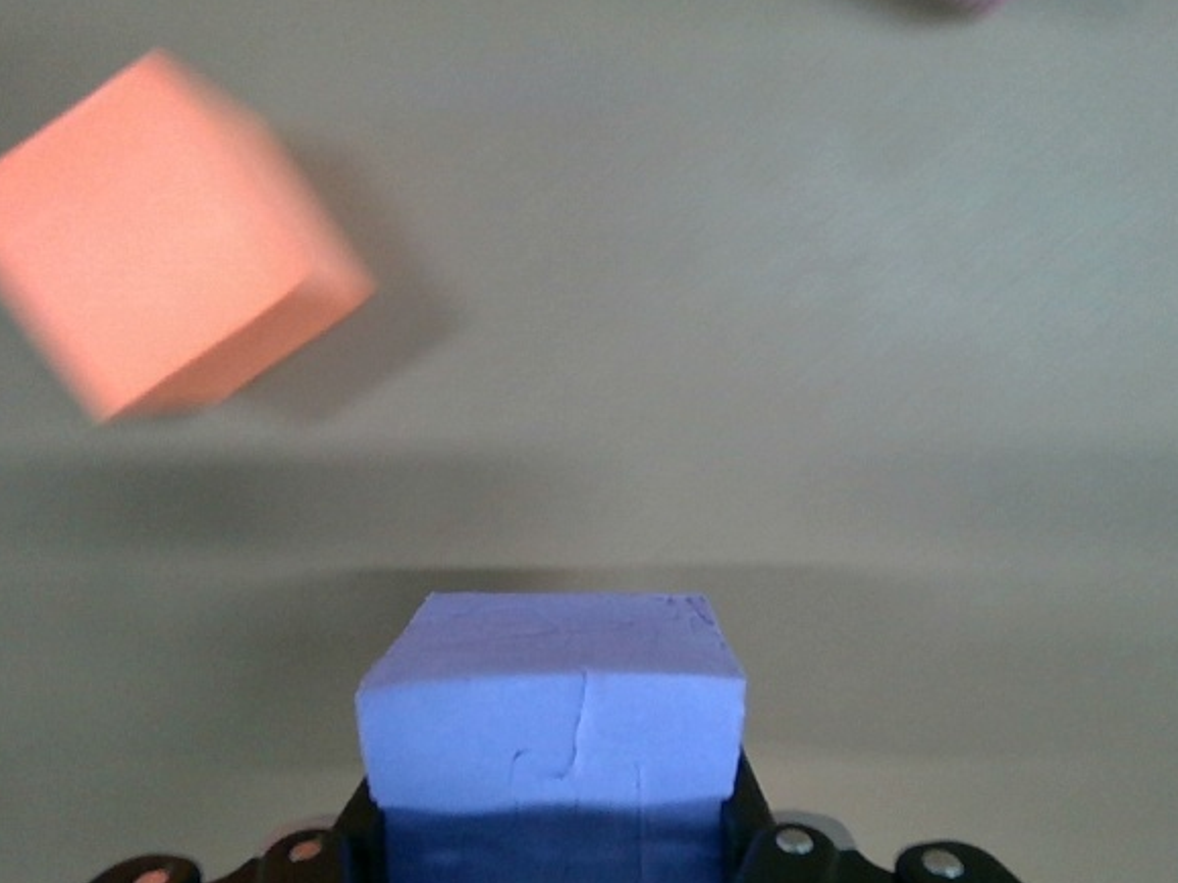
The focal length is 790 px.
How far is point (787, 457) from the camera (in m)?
0.258
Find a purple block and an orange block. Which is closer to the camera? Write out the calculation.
Purple block: at (553, 735), depth ≈ 12.4 cm
Orange block: at (162, 251), depth ≈ 18.7 cm
Comparison: 12.4 < 18.7
Closer to the camera: purple block
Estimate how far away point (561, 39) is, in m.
0.239
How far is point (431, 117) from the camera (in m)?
0.241
